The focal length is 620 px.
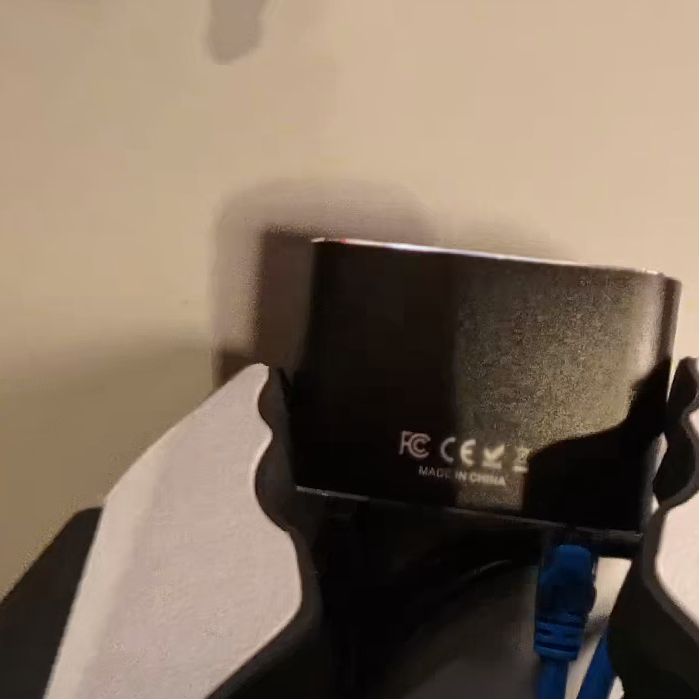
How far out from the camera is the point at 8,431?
155 millimetres

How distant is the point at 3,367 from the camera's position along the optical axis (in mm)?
157

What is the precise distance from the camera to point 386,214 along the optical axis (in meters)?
0.152

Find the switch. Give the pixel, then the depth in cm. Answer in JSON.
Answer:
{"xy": [489, 343], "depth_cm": 11.7}

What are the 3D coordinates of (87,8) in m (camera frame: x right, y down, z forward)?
(-0.054, -0.074, 0.162)

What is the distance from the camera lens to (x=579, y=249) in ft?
0.479

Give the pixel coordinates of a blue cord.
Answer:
(565, 600)

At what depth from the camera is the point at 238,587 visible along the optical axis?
0.256 ft

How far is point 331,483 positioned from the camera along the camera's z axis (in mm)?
125

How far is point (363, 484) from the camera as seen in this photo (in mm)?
123

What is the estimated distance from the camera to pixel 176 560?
8.4 cm
